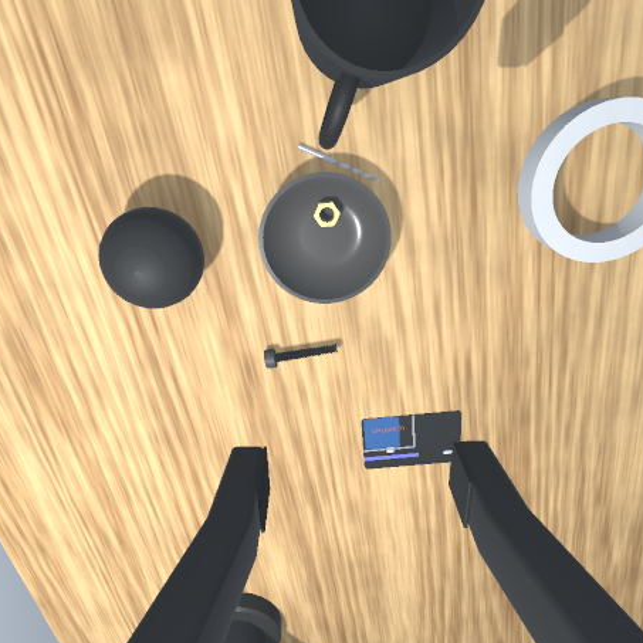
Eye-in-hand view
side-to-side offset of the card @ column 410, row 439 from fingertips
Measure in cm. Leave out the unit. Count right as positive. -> 6.9
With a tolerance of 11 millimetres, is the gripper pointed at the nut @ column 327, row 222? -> No.
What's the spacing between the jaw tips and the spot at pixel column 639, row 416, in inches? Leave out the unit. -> 15.3
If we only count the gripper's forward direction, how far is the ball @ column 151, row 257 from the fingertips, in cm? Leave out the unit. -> 17.6
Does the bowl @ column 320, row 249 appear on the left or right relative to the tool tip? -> left
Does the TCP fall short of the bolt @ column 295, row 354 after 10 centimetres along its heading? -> Yes.
